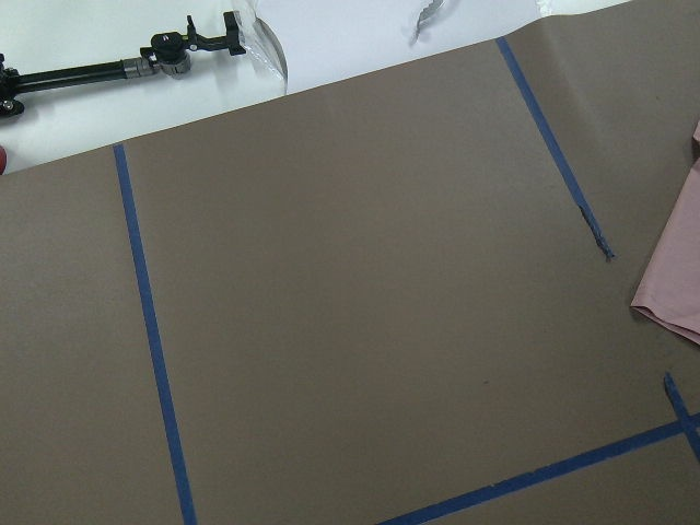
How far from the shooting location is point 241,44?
24.01 inches

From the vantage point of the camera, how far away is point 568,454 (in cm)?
40.6

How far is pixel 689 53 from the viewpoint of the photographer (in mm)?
517

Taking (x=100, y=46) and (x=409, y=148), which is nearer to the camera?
(x=409, y=148)

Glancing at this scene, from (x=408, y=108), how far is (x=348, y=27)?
0.211 meters

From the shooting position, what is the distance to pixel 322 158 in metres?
0.491

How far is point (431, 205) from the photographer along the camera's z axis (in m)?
0.474

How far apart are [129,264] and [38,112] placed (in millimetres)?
303

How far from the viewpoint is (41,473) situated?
411 mm

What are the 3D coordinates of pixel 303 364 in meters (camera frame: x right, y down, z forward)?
(-0.040, 0.084, 0.433)

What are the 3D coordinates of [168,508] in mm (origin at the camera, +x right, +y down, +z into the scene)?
(-144, 192, 402)

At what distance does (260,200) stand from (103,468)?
0.263 meters

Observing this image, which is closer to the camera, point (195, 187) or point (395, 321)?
point (395, 321)

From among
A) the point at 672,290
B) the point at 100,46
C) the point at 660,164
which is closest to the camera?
the point at 672,290

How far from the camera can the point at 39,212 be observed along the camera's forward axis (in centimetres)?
48.0

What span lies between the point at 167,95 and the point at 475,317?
456 mm

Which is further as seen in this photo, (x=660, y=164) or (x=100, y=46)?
(x=100, y=46)

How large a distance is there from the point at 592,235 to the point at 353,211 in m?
0.217

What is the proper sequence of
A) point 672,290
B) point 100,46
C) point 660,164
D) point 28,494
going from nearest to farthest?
point 28,494, point 672,290, point 660,164, point 100,46

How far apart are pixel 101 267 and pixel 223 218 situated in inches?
4.66

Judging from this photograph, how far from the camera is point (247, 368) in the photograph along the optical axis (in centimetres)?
43.3

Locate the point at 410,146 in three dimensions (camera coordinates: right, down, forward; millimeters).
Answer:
(58, -116, 493)

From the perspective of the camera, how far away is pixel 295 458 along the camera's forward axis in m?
0.410
